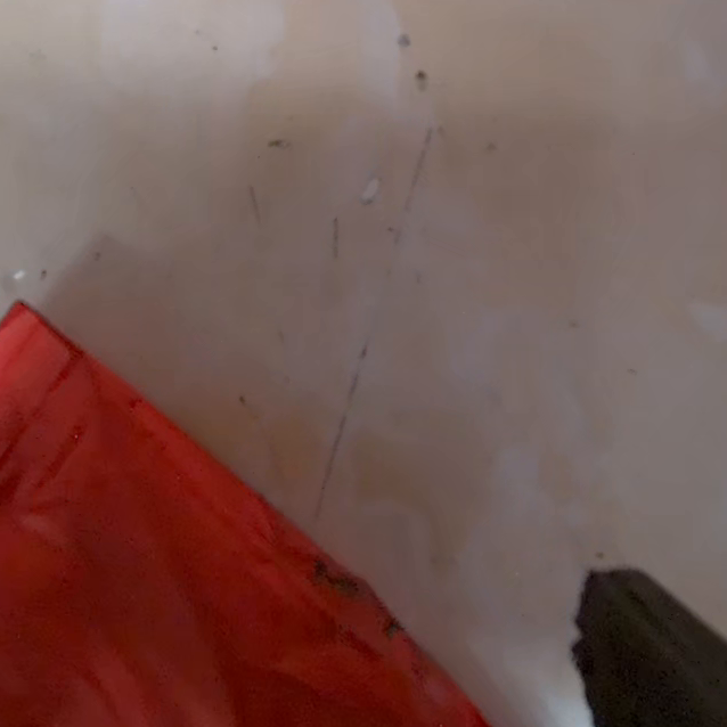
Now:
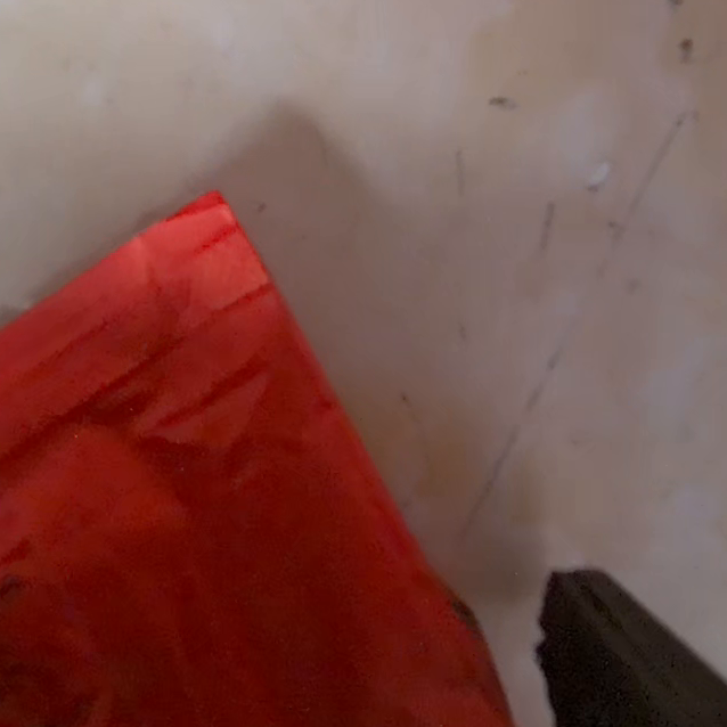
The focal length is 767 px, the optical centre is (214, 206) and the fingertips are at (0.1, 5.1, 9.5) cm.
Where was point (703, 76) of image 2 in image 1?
[440, 98]
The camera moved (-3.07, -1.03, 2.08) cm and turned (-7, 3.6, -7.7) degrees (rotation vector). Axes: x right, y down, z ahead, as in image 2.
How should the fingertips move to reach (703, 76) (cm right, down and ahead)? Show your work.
Match in image 1: (440, 98)
Lens distortion: small
Without the rotation = (440, 98) rotated by (7, -3.6, 7.7) degrees = (412, 32)
Shift in x = 412 − 703 = -291 px
Pixels from centre = 412 − 214 = 198 px
Depth = (focal length × move right − pixels from centre × move ahead) ÷ shift = (767 × (-3.07) − 198 × 2.08) ÷ (-291) = (-2354.69 − 411.84) ÷ (-291) = -2766.53 ÷ (-291) = 9.5 cm
Right of the camera = (x − centre x) × depth ÷ focal length = (703 − 214) × 9.5 ÷ 767 = 6.1 cm
Down from the camera = (y − centre y) × depth ÷ focal length = (76 − 206) × 9.5 ÷ 767 = -1.6 cm
From the fingertips = (right, down, depth) − fingertips = (6.1, -1.6, 9.5) − (0.1, 5.1, 9.5) = (6.0, -6.7, 0.0) cm
Would closing now pinch that exact spot? no
